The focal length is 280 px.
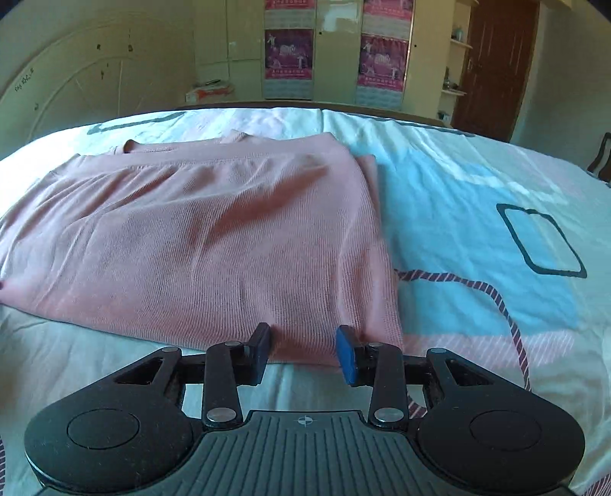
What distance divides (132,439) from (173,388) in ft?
0.086

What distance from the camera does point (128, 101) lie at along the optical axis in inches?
47.44

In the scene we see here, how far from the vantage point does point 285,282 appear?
0.185m

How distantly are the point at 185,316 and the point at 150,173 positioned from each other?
0.203m

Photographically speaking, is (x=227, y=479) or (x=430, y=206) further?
(x=430, y=206)

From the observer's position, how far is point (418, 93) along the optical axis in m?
2.002

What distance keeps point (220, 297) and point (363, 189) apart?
15.7 centimetres

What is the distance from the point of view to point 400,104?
6.876ft

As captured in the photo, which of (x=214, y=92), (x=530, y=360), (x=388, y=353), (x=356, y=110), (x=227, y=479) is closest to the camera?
(x=227, y=479)

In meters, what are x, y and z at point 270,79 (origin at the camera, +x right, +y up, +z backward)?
(-0.298, 1.556, -2.029)

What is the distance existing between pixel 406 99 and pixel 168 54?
1949 mm

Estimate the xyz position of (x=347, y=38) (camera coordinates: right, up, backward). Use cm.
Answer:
(33.2, 179.1, -173.0)

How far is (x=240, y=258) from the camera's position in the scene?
0.652 ft

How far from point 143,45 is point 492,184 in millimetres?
1942

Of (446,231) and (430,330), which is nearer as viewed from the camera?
(430,330)

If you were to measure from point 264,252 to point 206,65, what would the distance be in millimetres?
2566

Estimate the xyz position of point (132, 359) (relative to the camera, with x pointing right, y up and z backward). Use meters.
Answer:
(-0.108, -0.060, -0.147)

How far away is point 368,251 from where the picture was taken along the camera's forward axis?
199mm

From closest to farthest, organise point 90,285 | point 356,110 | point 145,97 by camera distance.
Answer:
point 90,285, point 145,97, point 356,110

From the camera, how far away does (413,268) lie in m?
0.205

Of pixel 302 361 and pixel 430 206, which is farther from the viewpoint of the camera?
pixel 430 206

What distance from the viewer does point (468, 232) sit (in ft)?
0.778

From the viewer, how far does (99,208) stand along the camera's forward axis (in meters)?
0.238
